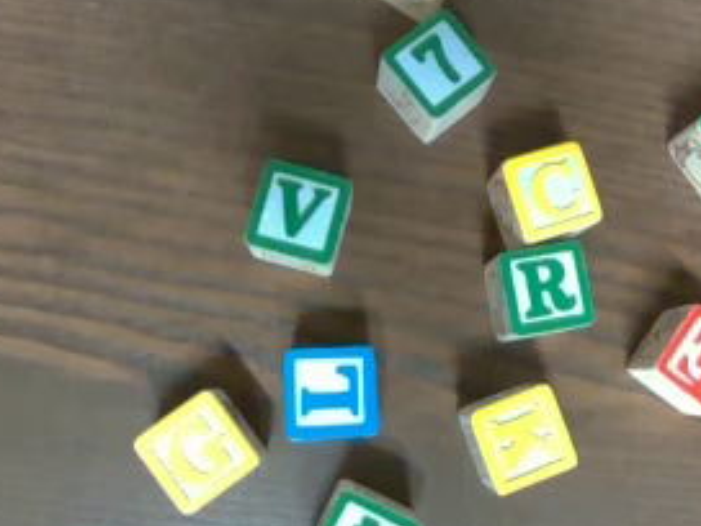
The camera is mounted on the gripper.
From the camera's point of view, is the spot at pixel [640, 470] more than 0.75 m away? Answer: no
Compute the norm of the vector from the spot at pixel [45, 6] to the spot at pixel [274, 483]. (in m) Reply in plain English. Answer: Looks like 0.193 m.
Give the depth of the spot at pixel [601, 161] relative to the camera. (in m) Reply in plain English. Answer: I'd estimate 0.322 m.
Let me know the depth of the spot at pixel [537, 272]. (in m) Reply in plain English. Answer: Looks like 0.284 m.
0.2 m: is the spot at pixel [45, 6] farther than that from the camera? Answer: yes
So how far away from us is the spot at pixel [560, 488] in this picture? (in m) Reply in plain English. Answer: Somewhere near 0.304 m.
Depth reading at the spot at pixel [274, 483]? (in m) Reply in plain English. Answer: I'd estimate 0.302 m.
